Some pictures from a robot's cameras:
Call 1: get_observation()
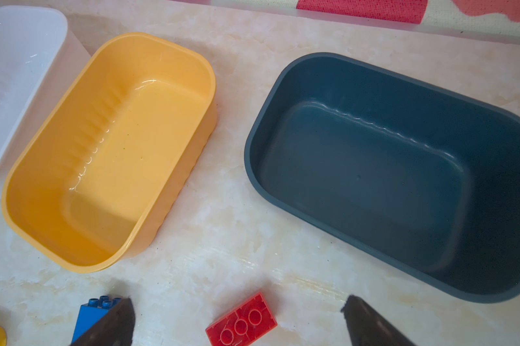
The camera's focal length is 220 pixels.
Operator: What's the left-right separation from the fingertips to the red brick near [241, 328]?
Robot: right: 0.4 centimeters
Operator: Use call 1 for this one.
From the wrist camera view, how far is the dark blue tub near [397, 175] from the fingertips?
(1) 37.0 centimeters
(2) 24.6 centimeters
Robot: (2)
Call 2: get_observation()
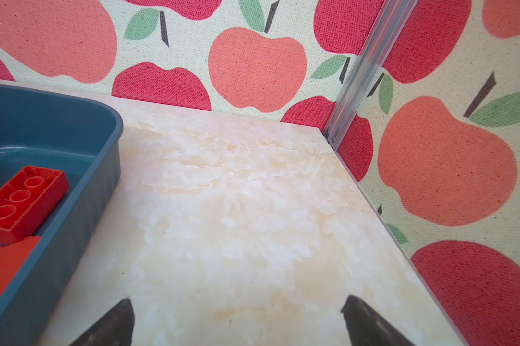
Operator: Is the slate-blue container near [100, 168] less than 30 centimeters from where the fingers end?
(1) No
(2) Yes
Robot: (2)
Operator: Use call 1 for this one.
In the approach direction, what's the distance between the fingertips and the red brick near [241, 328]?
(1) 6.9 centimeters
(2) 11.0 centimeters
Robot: (1)
